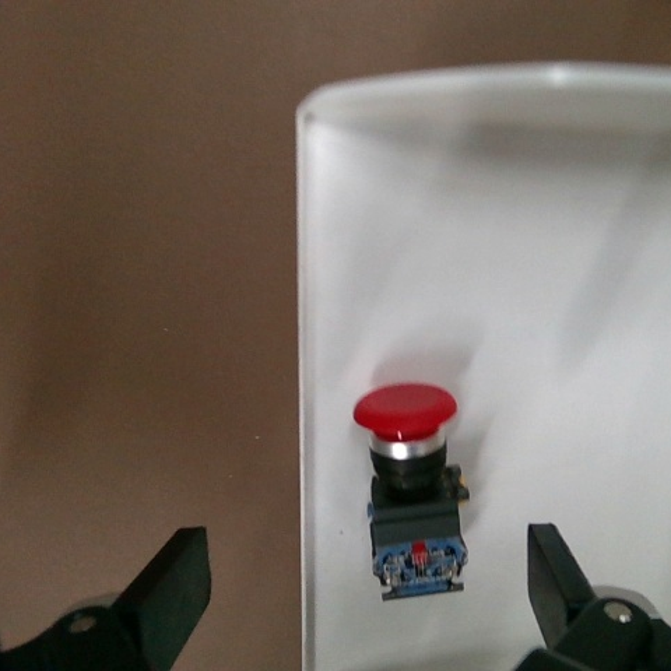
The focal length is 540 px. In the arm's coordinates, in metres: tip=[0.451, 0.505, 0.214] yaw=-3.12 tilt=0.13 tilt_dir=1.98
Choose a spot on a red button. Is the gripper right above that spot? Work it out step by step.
Red button: at (411, 411)
Spot straight below the gripper: (369, 452)
Error right in the picture ≈ 0.017 m
Error up in the picture ≈ 0.020 m
Picture right, in the arm's axes = (cos(yaw), sin(yaw)) = (cos(-3.12), sin(-3.12)) = (-1.000, -0.022)
Picture up, in the arm's axes = (-sin(yaw), cos(yaw)) = (0.022, -1.000)
Move = error right * picture right + error up * picture up = 0.017 * (-1.000, -0.022) + 0.020 * (0.022, -1.000) = (-0.017, -0.020) m
New position = tip + move = (0.451, 0.505) + (-0.017, -0.020) = (0.434, 0.485) m
Distance to move = sqrt((-0.017)^2 + (-0.020)^2) = 0.026 m
Lined up (within 0.02 m)? 0.026 >= 0.02, so no
